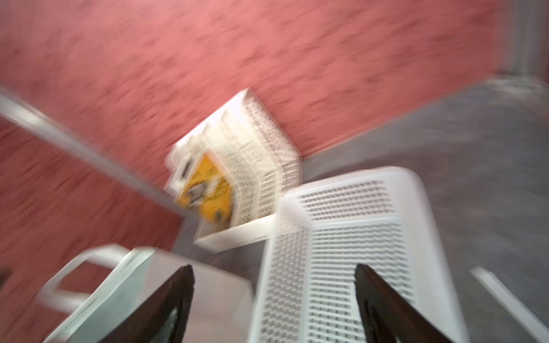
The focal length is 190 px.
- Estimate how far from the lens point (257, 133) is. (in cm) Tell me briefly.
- Measured from the camera, point (257, 133) is 58.9 centimeters away.
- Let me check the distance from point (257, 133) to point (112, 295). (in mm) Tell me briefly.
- The real-world distance between point (257, 133) and point (112, 295) is approximately 461 millimeters.
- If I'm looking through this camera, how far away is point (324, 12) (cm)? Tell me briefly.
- Relative to the camera, point (324, 12) sits at a depth of 38.7 centimeters.
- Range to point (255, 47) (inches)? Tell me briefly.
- From the viewpoint of this photo, point (255, 47) is 17.4 inches away.
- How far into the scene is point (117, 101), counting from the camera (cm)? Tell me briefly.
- The range from the camera to point (117, 101) is 58.1 centimeters.
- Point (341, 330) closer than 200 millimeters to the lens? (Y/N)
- N
